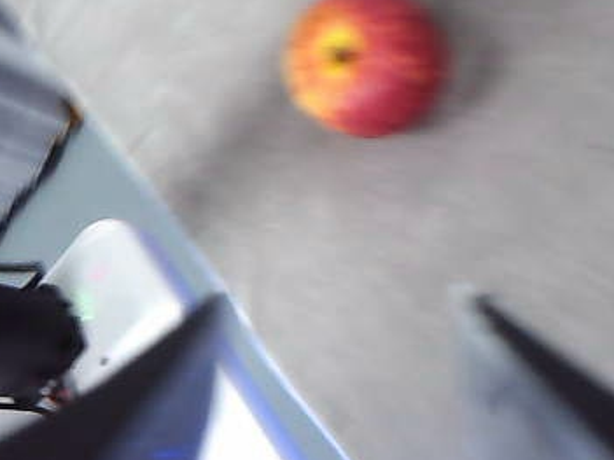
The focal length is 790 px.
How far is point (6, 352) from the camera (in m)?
0.407
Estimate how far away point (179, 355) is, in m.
0.103
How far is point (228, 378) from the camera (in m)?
0.410
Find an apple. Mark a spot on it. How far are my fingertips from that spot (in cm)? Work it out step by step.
Where the fingertips would meet: pixel (349, 312), depth ≈ 13.4 cm
Apple: pixel (366, 58), depth ≈ 35.4 cm
Ahead = object depth − fingertip depth = 35.4 − 13.4 = 22.0 cm
Right of the fingertips ≈ 0.8 cm
Down from the fingertips ≈ -7.2 cm
Total distance = √(ahead² + right² + down²) = √(22.0² + 0.8² + (-7.2)²) = 23.2 cm
